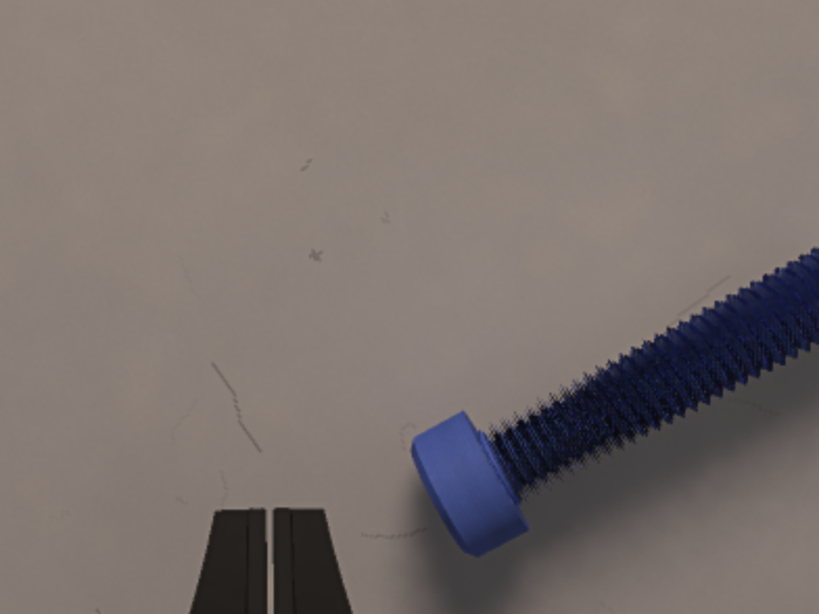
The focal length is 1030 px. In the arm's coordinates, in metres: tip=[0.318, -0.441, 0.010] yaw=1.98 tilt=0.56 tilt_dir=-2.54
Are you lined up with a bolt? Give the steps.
Bolt: pixel (640, 391)
Where the gripper would land: (289, 469)
Error right in the picture ~ 0.050 m
Error up in the picture ~ 0.015 m
Picture right, in the arm's axes = (cos(yaw), sin(yaw)) = (cos(1.98), sin(1.98)) = (-0.398, 0.917)
Picture up, in the arm's axes = (-sin(yaw), cos(yaw)) = (-0.917, -0.398)
Move = error right * picture right + error up * picture up = 0.050 * (-0.398, 0.917) + 0.015 * (-0.917, -0.398) = (-0.034, 0.040) m
New position = tip + move = (0.318, -0.441) + (-0.034, 0.040) = (0.284, -0.401) m
Distance to move = sqrt((-0.034)**2 + 0.040**2) = 0.052 m
Lined up (within 0.02 m)? 0.052 >= 0.02, so no
